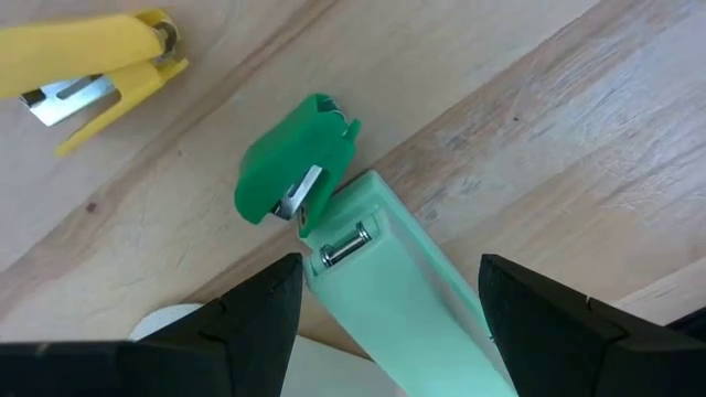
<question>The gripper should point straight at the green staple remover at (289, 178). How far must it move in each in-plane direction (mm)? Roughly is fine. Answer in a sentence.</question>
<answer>Move 28 mm to the left and 29 mm up to align with the green staple remover at (289, 178).</answer>
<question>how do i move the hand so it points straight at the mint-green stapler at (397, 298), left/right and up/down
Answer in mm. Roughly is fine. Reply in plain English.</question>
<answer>1 mm to the right and 1 mm down, then it's aligned.</answer>
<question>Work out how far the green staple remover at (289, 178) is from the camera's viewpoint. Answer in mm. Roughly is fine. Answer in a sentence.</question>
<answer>The depth is 96 mm.</answer>
